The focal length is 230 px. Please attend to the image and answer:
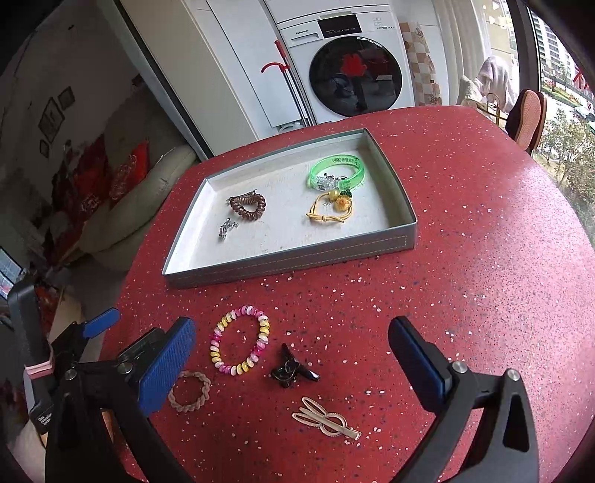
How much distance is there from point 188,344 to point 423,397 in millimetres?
106

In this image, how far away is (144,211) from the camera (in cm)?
91.6

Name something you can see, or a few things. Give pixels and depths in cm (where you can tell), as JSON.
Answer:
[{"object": "braided tan band", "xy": [189, 390]}, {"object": "brown coil hair tie", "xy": [248, 207]}, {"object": "shallow grey tray", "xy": [289, 256], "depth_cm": 21.2}, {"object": "round table", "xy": [465, 240], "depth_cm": 18.0}, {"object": "yellow cord bracelet", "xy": [329, 210]}, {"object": "pale cut-out barrette", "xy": [323, 418], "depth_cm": 14.1}]

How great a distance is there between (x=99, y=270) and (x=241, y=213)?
1.748 meters

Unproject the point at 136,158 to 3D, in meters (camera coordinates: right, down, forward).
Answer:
(-0.980, -0.602, 1.113)

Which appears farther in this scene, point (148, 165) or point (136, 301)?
point (148, 165)

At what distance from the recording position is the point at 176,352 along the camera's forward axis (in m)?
0.083

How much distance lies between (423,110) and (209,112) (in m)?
0.917

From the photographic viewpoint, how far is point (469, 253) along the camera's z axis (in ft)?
0.563

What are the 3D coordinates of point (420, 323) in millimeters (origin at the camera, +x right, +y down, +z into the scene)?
(105, 57, 159)

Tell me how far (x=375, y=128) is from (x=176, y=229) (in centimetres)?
41.8

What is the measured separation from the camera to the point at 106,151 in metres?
1.248

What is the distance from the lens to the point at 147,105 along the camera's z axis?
107.8cm

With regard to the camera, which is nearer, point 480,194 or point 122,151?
point 480,194

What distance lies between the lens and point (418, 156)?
0.904 feet

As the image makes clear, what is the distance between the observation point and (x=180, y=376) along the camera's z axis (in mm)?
201

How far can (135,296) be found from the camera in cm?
32.2

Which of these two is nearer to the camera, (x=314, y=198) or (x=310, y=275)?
(x=310, y=275)
